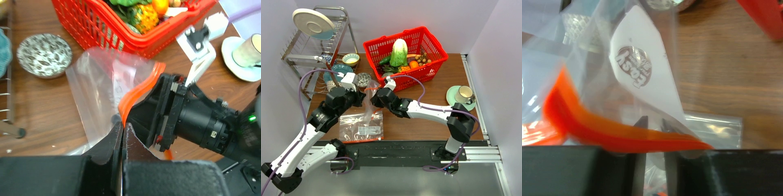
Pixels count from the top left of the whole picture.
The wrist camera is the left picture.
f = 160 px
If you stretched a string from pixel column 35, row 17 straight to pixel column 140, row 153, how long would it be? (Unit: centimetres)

About 54.5 cm, straight-line.

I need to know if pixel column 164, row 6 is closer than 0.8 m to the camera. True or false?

true

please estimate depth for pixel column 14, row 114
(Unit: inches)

The camera is 14.3 in from pixel column 14, row 114.

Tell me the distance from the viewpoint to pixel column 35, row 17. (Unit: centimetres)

I'd estimate 45.7 cm.

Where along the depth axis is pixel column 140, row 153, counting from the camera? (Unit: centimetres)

7.8 cm from the camera.

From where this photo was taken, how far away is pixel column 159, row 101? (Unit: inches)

That's 7.4 in.

